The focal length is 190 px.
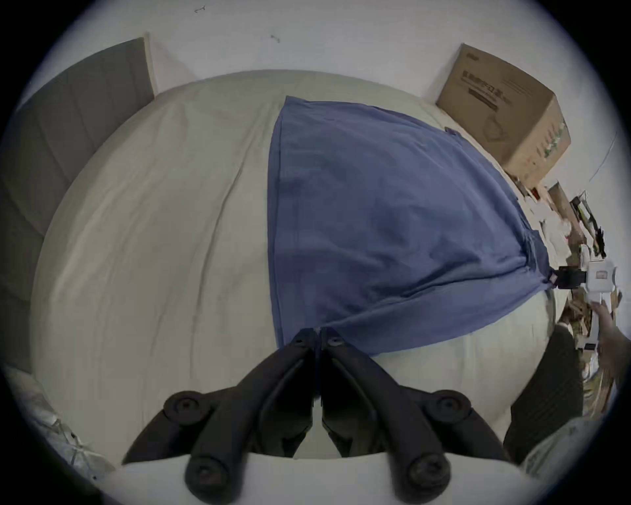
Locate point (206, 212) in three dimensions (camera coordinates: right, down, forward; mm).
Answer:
(-102, -38, 153)

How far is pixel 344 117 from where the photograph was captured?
0.276 metres

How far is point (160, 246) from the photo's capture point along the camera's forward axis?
13.1 centimetres

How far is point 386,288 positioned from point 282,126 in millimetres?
266

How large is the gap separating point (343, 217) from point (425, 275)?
112 mm

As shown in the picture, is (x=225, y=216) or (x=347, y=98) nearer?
(x=225, y=216)

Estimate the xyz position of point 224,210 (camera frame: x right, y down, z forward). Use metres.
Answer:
(-0.084, -0.040, 0.157)

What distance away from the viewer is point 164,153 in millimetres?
193

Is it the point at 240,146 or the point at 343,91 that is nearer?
the point at 240,146

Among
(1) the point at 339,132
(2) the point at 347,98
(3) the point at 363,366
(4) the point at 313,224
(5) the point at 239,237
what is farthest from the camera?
(2) the point at 347,98

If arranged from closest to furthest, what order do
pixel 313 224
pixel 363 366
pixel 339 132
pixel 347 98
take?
pixel 363 366
pixel 313 224
pixel 339 132
pixel 347 98

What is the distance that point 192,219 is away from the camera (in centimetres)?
14.8

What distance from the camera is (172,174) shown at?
17.3cm

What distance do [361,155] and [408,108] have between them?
1.520ft

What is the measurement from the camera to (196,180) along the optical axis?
0.561 ft

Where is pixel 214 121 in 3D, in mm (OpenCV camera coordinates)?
(-176, -228, 241)

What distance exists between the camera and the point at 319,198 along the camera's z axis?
0.192 meters

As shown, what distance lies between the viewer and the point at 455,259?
0.196m

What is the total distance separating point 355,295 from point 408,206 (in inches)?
5.12

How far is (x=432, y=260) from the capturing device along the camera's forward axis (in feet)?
0.631

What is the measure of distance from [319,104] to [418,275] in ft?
1.199

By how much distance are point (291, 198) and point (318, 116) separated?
206 millimetres

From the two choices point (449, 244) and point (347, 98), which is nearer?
point (449, 244)
